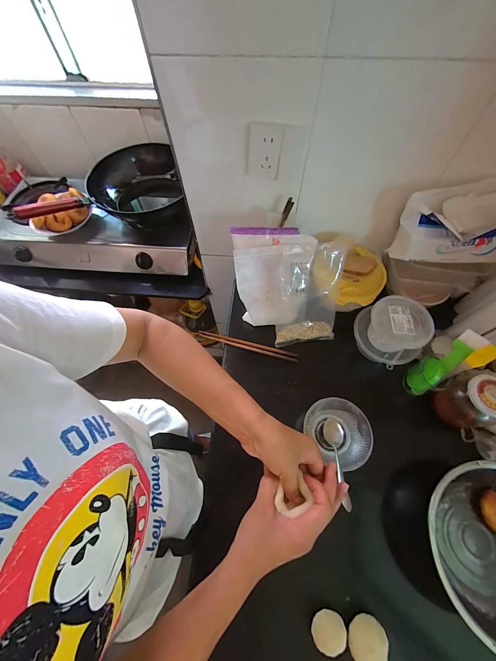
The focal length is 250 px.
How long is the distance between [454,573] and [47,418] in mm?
621

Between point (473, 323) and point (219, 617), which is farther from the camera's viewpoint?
point (473, 323)

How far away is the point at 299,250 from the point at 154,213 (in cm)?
49.9

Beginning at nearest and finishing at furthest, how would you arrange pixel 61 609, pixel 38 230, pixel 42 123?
1. pixel 61 609
2. pixel 38 230
3. pixel 42 123

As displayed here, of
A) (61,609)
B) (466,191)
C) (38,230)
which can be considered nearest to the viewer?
(61,609)

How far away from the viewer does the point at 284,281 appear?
520 mm

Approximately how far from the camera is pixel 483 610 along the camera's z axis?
1.231 ft

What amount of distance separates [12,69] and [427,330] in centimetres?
167.7

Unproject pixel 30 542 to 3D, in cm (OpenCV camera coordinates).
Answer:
(-13.9, 13.5, 16.1)

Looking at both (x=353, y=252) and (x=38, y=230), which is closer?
(x=353, y=252)

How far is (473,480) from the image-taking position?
0.46 metres

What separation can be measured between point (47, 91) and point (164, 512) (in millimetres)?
1220

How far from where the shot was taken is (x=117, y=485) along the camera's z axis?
0.22m

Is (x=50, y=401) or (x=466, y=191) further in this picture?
(x=466, y=191)

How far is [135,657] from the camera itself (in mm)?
253

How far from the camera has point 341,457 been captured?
472mm

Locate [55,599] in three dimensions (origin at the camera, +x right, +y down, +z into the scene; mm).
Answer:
(-127, 178, 167)

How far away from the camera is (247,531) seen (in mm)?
287

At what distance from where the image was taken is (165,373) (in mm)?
340

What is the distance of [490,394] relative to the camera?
0.43 metres

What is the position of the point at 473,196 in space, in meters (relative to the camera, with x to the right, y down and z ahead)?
(0.412, -0.244, 0.462)

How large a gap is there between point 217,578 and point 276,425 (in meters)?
0.17

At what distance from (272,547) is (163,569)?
182mm
